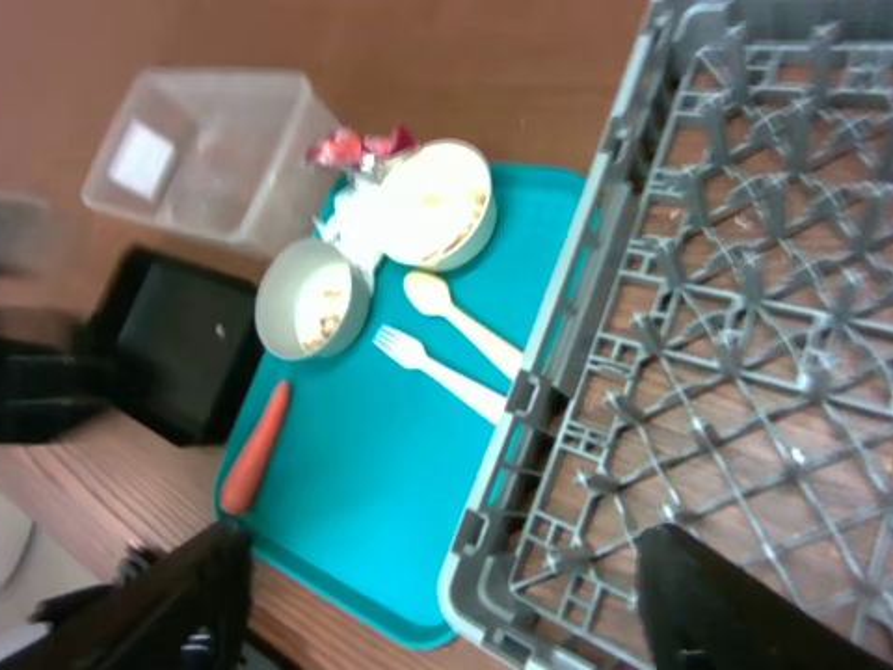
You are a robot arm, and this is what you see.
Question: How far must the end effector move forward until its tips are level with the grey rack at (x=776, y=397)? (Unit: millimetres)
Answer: roughly 274 millimetres

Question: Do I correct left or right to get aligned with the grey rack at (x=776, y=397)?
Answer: right

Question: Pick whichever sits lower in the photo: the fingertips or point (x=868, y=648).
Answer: point (x=868, y=648)

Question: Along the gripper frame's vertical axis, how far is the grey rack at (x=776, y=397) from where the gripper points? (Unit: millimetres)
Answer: down: 133 millimetres

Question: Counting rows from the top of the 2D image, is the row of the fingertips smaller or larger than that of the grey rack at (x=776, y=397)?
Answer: larger

